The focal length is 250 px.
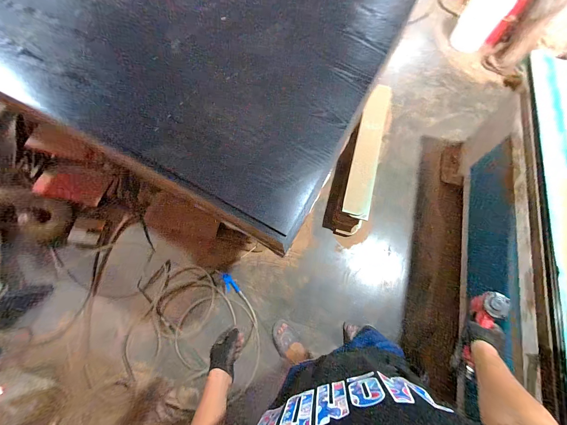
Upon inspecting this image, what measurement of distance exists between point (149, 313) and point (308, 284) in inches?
38.46

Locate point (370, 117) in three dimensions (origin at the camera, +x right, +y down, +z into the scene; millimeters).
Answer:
(615, -671, 1772)

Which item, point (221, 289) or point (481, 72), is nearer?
point (221, 289)

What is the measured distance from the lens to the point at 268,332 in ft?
4.755

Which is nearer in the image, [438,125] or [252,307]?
[252,307]

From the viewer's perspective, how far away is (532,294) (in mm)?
914

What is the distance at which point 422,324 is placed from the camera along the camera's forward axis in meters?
1.442

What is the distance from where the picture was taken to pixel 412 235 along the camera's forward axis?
1627 millimetres

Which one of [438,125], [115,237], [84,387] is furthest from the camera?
[438,125]

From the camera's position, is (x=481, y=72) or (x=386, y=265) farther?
(x=481, y=72)

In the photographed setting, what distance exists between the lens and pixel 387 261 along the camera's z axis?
1.618m

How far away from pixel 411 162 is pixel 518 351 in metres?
1.246

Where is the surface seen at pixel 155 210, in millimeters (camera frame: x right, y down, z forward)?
(-826, -13, 1620)

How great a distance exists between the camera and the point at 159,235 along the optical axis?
5.280 ft

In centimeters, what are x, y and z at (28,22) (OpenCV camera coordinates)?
(-86.5, -64.4, 85.1)

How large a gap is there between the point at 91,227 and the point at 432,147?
95.53 inches

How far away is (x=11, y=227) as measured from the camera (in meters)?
1.533

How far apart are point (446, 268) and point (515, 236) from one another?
0.458 meters

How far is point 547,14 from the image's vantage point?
1738 mm

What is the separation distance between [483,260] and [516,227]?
262 mm

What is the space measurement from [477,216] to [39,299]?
2.726 meters

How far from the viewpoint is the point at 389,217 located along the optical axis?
1720 mm

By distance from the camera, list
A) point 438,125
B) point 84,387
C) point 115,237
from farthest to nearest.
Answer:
point 438,125 → point 115,237 → point 84,387
